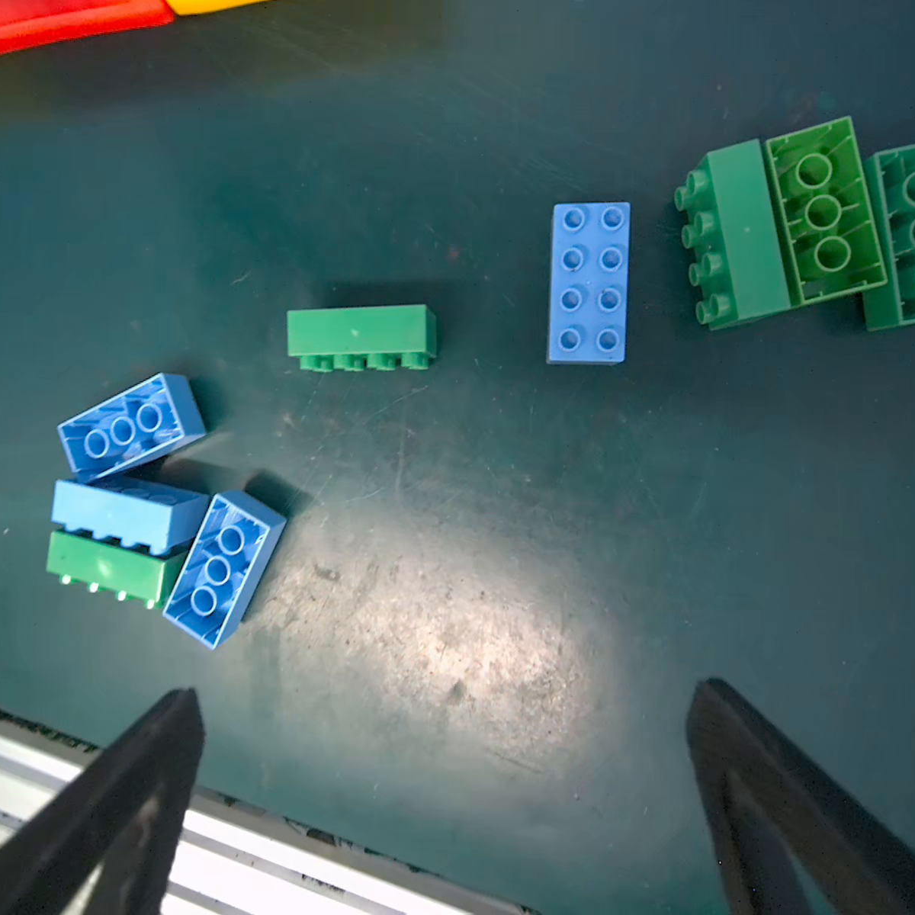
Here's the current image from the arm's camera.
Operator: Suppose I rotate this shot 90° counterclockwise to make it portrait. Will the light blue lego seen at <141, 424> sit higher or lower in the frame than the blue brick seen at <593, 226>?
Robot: lower
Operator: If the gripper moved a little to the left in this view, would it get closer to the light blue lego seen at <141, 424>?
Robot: yes
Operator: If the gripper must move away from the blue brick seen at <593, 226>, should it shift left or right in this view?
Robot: left
